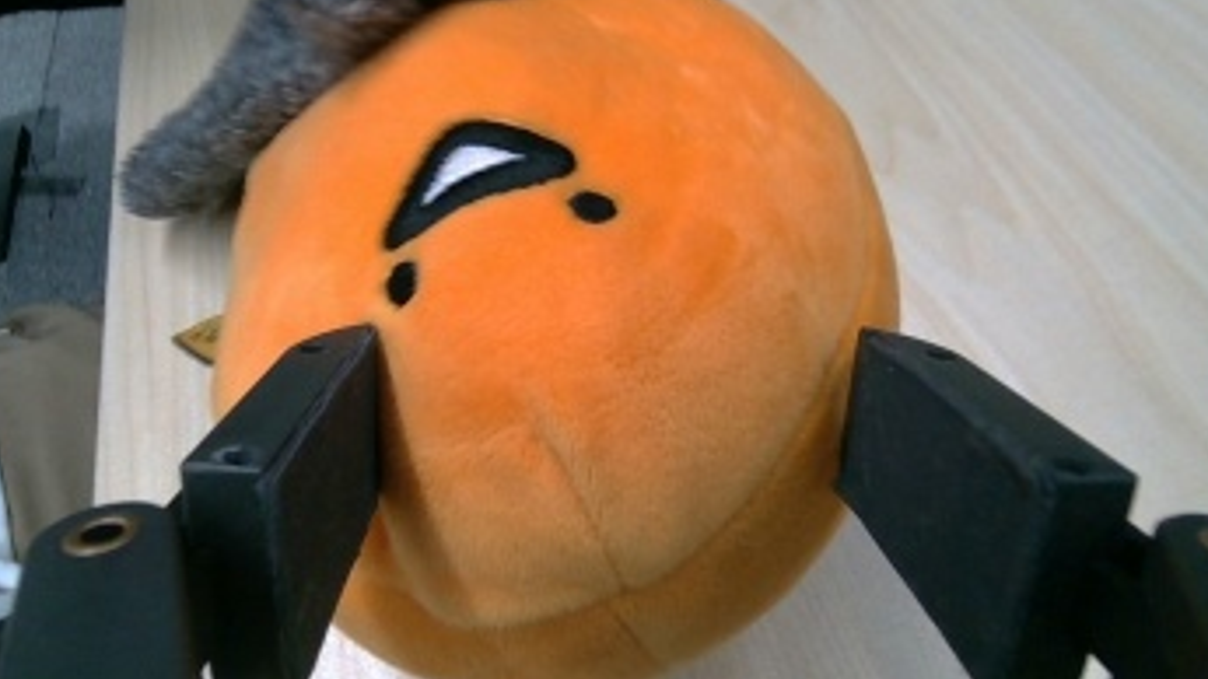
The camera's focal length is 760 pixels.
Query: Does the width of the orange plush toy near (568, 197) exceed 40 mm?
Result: Yes
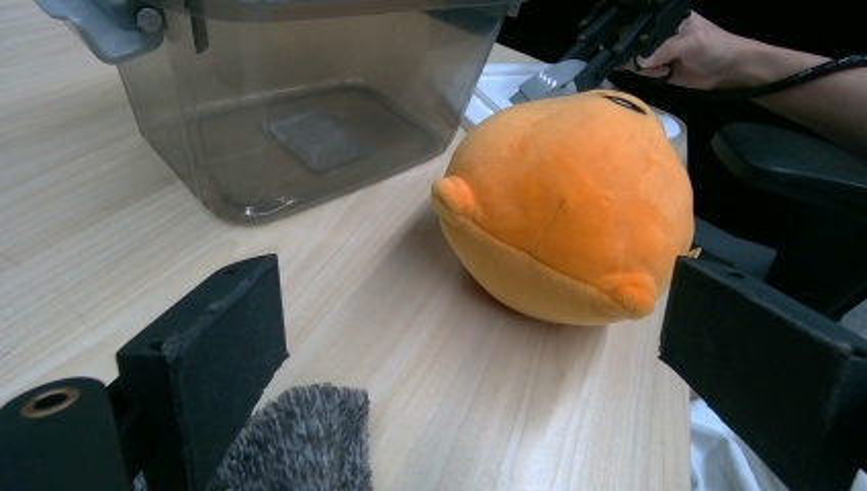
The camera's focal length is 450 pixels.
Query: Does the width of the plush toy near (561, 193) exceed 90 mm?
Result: Yes
